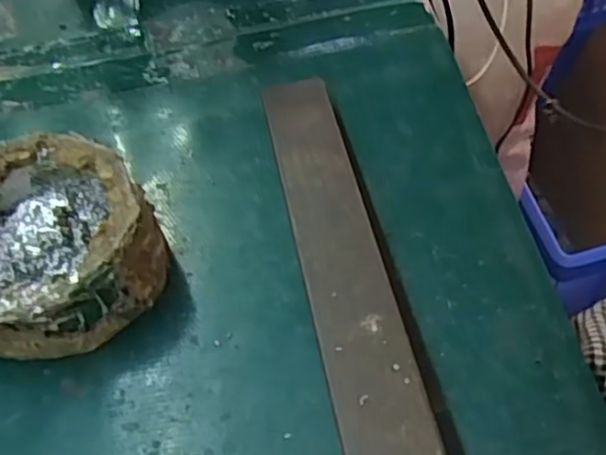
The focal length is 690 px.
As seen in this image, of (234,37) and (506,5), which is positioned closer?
(234,37)

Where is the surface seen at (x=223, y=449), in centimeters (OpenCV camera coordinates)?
(-2.8, 7.8, 24.5)

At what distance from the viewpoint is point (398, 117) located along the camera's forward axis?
324mm

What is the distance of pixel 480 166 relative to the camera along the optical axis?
301 millimetres

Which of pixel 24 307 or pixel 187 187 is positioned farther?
pixel 187 187

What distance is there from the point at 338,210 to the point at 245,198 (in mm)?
57

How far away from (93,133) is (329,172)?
0.422ft

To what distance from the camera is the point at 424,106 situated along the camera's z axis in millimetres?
326

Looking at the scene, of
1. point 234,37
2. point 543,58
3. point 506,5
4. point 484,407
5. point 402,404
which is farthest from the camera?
point 543,58

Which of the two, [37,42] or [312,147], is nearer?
[312,147]

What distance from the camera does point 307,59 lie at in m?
0.354

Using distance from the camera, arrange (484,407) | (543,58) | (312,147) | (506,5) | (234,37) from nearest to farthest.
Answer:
(484,407)
(312,147)
(234,37)
(506,5)
(543,58)

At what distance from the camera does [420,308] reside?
264mm

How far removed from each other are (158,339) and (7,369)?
0.058 m

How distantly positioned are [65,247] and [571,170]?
85.5 centimetres

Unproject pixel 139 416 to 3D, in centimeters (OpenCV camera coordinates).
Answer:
(-5.9, 6.9, 25.5)

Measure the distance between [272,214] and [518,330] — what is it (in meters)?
0.116

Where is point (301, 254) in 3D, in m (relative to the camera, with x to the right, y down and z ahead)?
(0.000, 0.010, 0.259)

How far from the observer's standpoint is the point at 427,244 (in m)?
0.282

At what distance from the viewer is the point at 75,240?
280 millimetres

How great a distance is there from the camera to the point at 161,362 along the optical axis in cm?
26.7

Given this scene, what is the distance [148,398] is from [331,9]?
0.225m

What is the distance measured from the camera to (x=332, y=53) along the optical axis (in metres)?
0.353
